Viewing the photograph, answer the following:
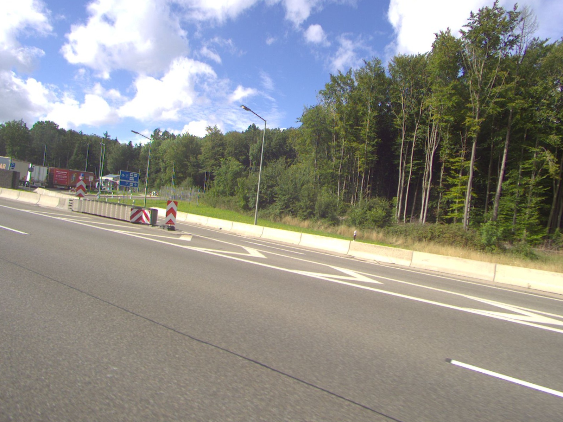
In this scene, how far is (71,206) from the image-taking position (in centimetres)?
2405

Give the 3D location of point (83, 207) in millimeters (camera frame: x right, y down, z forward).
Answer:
(-12759, -183, 23061)

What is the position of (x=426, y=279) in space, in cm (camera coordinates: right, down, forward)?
(531, 241, 1245)

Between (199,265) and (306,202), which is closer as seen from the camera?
(199,265)

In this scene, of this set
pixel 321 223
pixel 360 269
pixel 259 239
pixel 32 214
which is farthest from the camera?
pixel 321 223

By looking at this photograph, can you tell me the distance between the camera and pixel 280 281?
813cm

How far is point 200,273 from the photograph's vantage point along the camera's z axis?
8.06 m

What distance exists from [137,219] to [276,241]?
810cm

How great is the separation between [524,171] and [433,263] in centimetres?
4842

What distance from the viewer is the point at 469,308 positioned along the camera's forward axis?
7767 mm

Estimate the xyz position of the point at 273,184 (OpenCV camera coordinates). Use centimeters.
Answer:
(-100, -346, 4802)

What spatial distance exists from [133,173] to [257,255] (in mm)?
41946

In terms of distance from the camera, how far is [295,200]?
42.5 metres

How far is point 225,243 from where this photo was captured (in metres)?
16.1

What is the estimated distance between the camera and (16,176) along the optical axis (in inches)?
1853

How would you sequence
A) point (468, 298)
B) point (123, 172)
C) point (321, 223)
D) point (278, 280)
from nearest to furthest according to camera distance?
point (278, 280), point (468, 298), point (321, 223), point (123, 172)

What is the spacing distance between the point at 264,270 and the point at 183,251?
3254 mm

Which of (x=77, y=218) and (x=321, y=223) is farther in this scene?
(x=321, y=223)

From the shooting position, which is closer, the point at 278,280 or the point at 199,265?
the point at 278,280

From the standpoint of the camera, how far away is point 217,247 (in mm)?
13798

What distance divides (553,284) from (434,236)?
18.1 m

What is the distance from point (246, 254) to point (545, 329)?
9110 mm

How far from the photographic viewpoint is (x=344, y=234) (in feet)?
114
